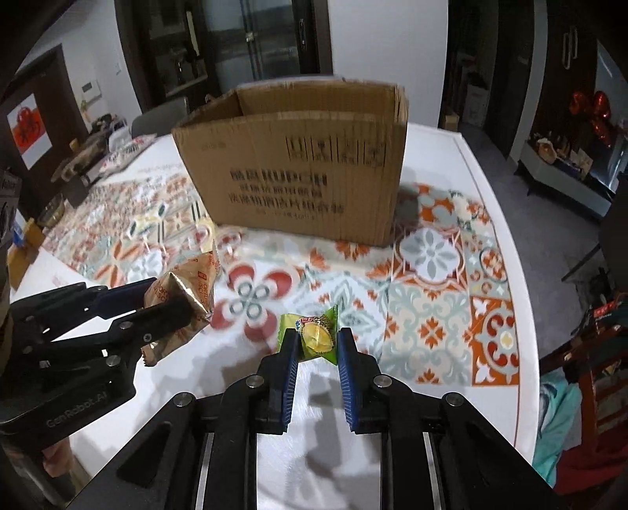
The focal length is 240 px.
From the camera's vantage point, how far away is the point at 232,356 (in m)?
0.207

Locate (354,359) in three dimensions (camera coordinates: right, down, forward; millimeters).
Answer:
(14, 35, 89)

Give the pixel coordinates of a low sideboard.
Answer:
(565, 177)

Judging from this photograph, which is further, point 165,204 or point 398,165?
point 165,204

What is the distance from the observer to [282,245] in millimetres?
282

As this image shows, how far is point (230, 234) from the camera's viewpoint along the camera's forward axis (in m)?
0.301

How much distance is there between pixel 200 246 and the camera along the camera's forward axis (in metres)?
0.294

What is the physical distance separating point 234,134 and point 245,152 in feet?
0.071

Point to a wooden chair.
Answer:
(589,377)

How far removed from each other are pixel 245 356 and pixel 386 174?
203mm

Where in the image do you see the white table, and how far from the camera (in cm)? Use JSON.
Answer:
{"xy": [467, 165], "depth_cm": 37.8}

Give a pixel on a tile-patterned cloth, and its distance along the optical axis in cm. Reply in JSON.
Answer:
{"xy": [432, 298], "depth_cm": 22.5}

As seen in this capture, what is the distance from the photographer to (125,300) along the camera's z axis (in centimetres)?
12.2

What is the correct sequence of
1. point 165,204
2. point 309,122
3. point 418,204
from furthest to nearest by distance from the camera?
point 165,204 → point 418,204 → point 309,122

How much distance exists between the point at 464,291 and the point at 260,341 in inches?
8.47

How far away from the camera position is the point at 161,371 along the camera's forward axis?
19.8cm

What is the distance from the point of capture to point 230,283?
25.6 centimetres

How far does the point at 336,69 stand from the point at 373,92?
1108 mm

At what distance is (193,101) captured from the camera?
175.0cm

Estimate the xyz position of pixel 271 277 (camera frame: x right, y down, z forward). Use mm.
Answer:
(-49, 8, 256)
